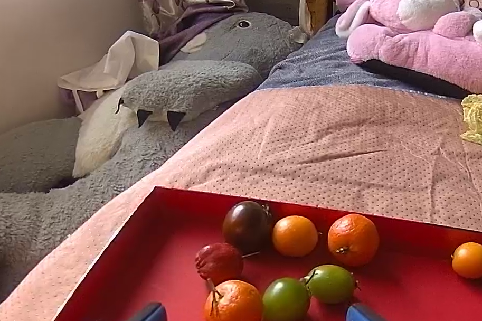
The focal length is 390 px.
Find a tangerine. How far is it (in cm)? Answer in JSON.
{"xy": [234, 303], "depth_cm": 23.7}
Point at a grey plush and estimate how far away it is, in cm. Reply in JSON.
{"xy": [32, 157], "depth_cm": 85.9}
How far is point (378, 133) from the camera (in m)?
0.486
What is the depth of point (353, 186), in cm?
40.1
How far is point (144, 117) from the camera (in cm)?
83.9
